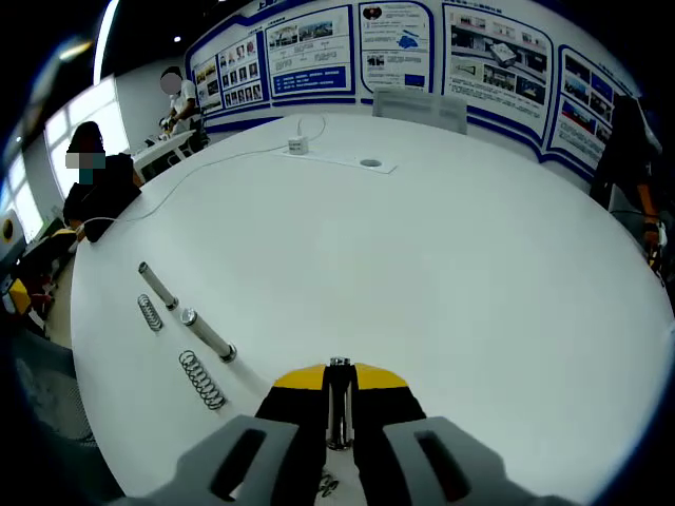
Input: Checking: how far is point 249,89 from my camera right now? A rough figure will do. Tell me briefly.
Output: Looks like 2169 mm.
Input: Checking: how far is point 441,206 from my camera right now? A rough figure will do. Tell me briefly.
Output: Looks like 282 mm.
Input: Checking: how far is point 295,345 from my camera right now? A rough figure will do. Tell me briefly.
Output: Looks like 155 mm.
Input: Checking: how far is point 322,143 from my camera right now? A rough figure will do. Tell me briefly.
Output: Looks like 499 mm.
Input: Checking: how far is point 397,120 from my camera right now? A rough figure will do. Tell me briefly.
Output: Looks like 769 mm.
